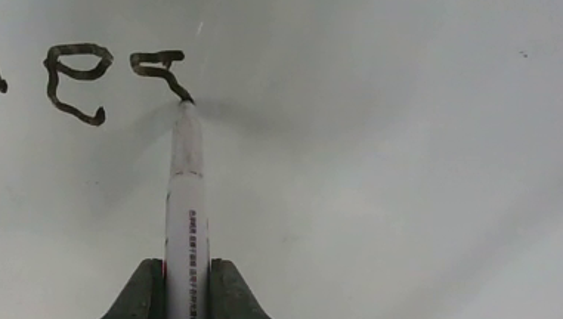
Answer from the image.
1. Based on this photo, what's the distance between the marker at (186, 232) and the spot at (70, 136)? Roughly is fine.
They're about 6 cm apart.
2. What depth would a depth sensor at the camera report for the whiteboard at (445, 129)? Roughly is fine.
18 cm, roughly.
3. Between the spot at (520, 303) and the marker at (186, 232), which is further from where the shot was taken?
The spot at (520, 303) is farther.
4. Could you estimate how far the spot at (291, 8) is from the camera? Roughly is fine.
Estimated at 15 cm.
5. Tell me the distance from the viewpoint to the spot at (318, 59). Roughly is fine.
The spot at (318, 59) sits about 16 cm away.
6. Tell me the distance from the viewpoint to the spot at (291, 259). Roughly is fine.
22 cm.
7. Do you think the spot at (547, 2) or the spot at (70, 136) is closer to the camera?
The closer one is the spot at (547, 2).
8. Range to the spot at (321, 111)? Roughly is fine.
The camera is 18 cm from the spot at (321, 111).
